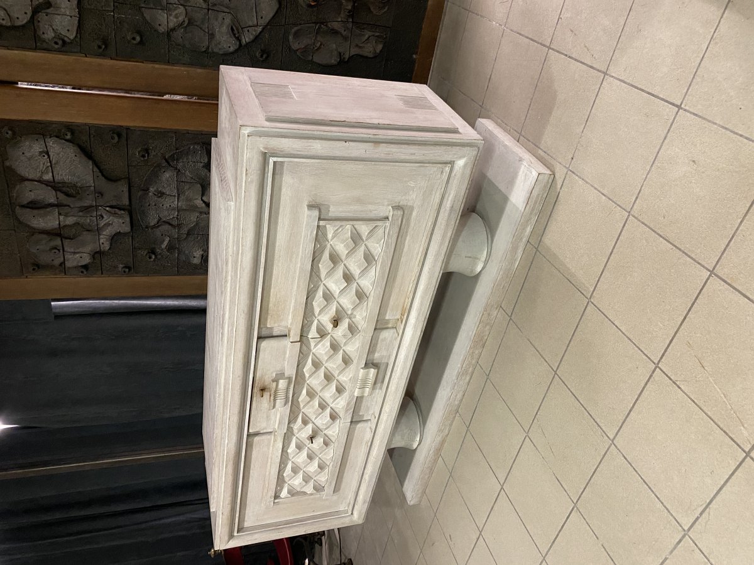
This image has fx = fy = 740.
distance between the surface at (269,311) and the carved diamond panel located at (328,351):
0.8 feet
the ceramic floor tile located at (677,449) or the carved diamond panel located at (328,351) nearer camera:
the ceramic floor tile
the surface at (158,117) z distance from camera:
9.0 feet
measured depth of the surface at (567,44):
6.8 feet
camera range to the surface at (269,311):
6.7 feet
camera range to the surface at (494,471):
7.9 feet
